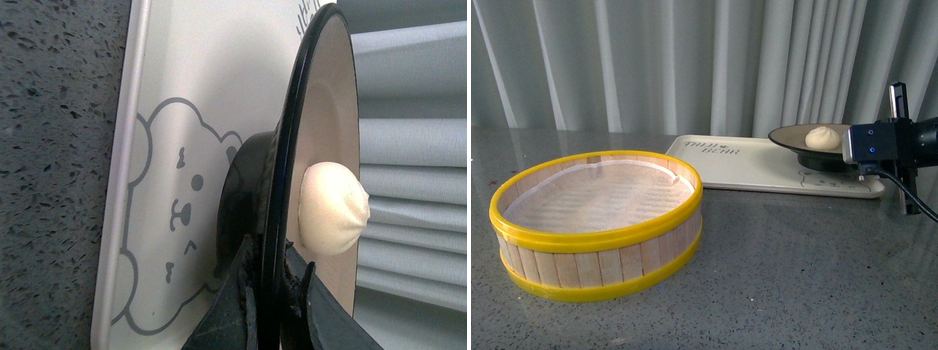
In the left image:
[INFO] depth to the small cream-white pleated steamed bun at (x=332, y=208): 16.2 centimetres
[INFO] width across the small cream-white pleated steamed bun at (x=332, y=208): 3.9 centimetres
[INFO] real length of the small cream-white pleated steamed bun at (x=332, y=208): 5.6 centimetres
